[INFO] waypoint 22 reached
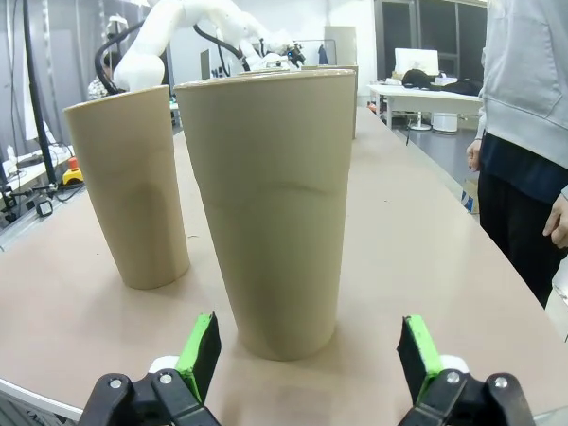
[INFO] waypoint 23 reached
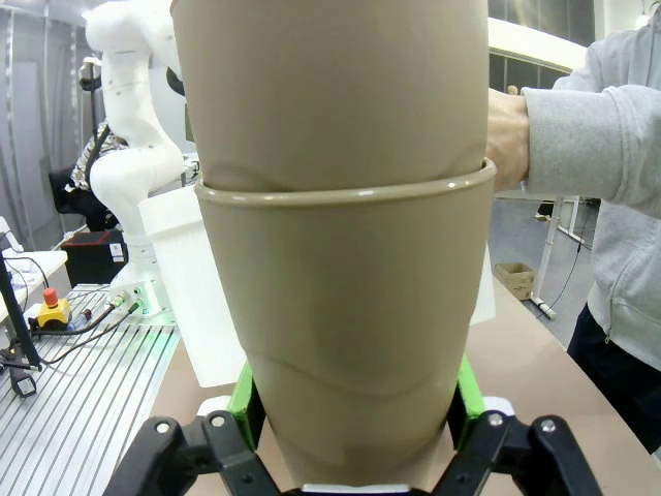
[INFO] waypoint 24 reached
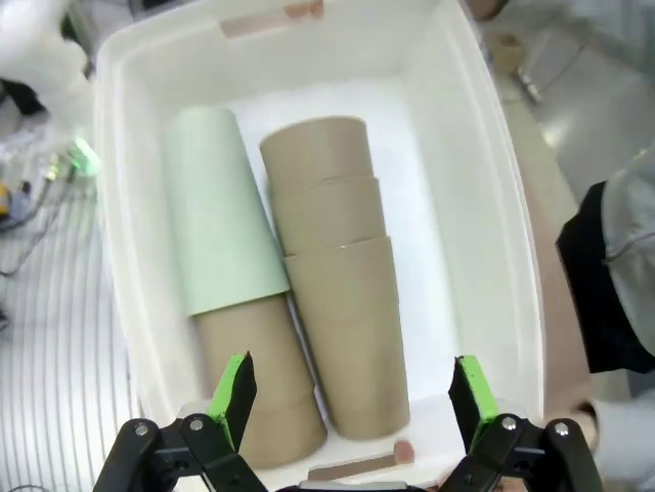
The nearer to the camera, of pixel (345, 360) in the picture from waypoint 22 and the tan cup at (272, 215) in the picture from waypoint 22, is the tan cup at (272, 215) in the picture from waypoint 22.
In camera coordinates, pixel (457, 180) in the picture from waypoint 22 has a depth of 117 in.
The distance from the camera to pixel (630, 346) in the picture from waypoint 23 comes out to 18 in.
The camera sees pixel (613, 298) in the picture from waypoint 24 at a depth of 19 in.
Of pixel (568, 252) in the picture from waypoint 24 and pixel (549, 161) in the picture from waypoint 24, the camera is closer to pixel (568, 252) in the picture from waypoint 24.
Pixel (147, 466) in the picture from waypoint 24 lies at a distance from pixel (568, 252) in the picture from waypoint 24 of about 30 in.
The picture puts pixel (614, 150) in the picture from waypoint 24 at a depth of 74 in.
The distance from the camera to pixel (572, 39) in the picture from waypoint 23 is 185 in.
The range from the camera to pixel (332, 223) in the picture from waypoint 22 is 7 in.
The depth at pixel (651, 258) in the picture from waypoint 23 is 16 in.
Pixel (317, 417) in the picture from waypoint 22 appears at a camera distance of 6 in.
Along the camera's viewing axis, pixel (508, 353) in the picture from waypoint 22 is 7 in out.
